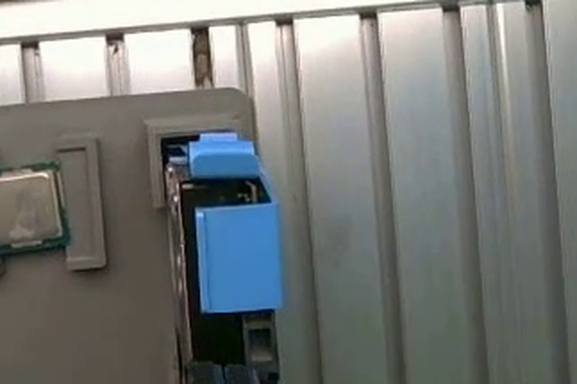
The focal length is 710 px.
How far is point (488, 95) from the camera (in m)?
0.34
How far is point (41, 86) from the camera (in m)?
0.33
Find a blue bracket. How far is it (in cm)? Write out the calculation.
Location: (240, 236)
Endpoints: (229, 134), (244, 312)
Apparent span = sqrt((244 - 229)^2 + (312 - 134)^2) = 179 px
Real span ≈ 4.4 cm
Distance = focal length * real span / apparent span = 710 * 4.4 / 179 = 17.5 cm
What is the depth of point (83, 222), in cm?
31.6
